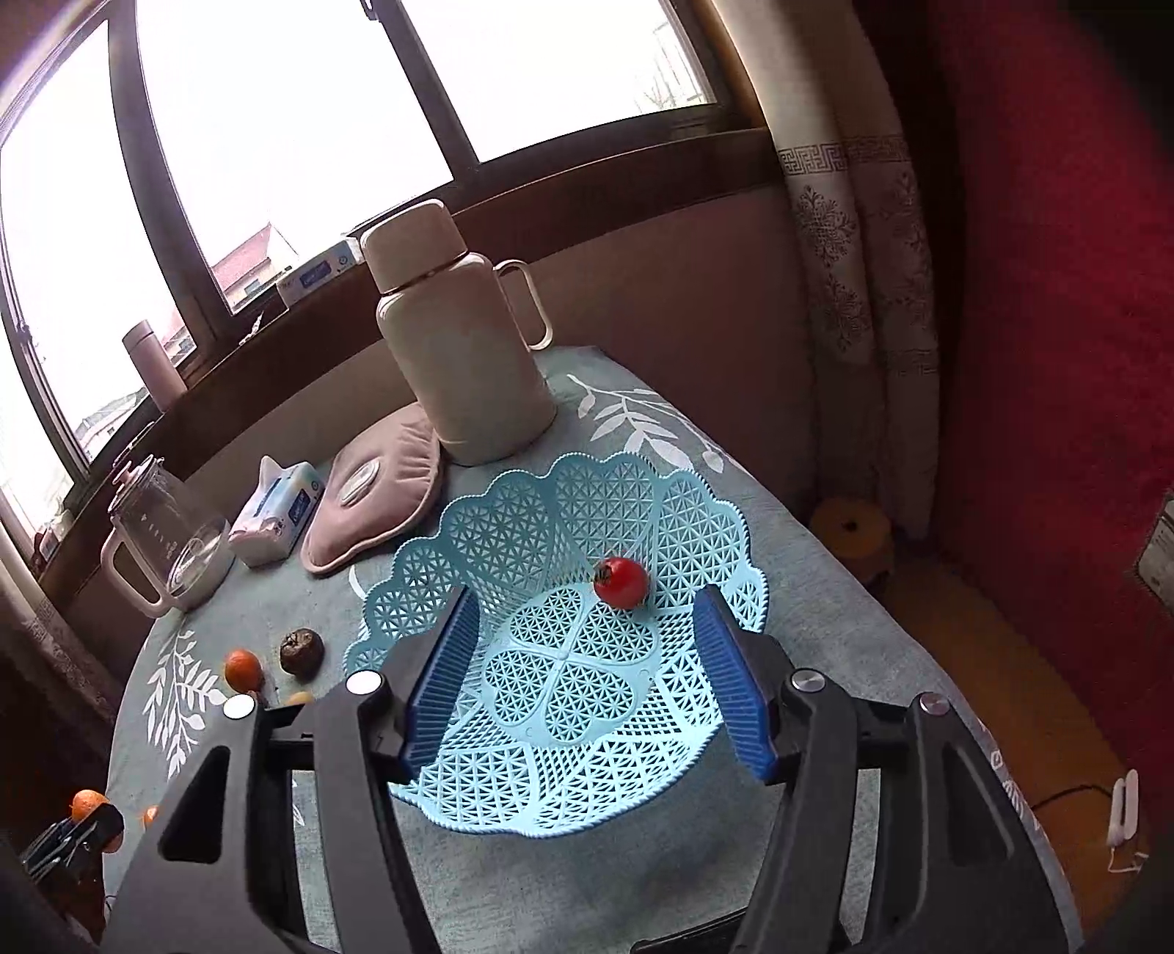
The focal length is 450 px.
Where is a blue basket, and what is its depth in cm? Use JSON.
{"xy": [661, 778], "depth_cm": 12.7}
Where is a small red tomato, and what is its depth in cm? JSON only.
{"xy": [621, 582], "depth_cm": 23.7}
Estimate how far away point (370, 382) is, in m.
0.61
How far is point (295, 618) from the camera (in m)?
0.34
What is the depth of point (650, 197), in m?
0.60
